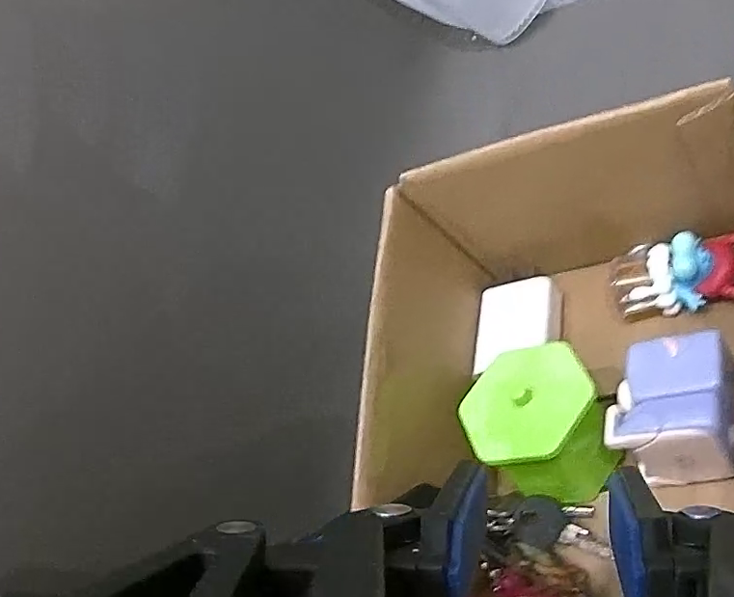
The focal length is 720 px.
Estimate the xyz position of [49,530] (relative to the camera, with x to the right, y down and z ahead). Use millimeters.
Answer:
(-140, 94, 276)

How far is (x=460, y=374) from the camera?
0.324m

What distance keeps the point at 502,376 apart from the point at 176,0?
0.256 meters

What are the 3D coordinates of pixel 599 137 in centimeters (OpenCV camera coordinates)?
(8.8, -6.3, 26.2)

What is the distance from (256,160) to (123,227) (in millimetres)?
82

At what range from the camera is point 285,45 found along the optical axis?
1.282 feet

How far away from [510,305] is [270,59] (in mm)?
189

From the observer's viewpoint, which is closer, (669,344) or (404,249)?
(669,344)

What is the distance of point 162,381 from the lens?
0.321 metres

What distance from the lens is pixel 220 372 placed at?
1.113ft

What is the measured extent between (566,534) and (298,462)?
0.451 feet

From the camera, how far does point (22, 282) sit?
0.290m

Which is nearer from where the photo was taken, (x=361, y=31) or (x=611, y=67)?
(x=611, y=67)

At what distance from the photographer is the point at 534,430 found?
27.0 centimetres

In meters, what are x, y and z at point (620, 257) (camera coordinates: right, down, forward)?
(0.118, -0.019, 0.321)

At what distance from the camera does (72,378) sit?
0.296 metres

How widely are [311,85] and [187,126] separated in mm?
83

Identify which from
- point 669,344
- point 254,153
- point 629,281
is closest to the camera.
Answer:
point 669,344

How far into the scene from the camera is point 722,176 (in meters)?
0.263

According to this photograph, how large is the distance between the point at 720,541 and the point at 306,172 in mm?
330

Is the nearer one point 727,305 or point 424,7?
point 727,305

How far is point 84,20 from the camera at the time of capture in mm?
321

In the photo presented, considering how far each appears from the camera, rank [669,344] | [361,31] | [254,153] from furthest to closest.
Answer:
1. [361,31]
2. [254,153]
3. [669,344]
